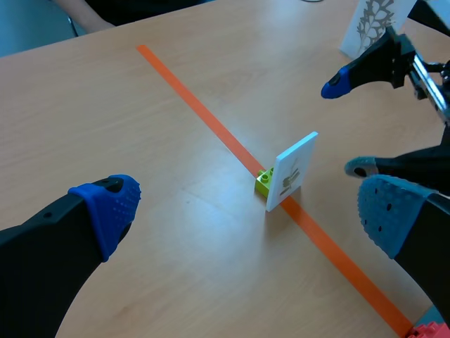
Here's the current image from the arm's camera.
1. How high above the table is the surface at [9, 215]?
It's 0.000 m up.
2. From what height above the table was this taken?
It's 0.293 m up.
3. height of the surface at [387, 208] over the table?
It's 0.217 m up.
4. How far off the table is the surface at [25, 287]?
Its height is 0.222 m.
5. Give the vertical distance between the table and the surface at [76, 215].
It's 0.218 m up.
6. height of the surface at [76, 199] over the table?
It's 0.219 m up.
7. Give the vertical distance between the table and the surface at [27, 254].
It's 0.226 m up.
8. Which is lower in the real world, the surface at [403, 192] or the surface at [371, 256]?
The surface at [371, 256] is lower.
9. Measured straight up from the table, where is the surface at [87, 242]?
Its height is 0.209 m.
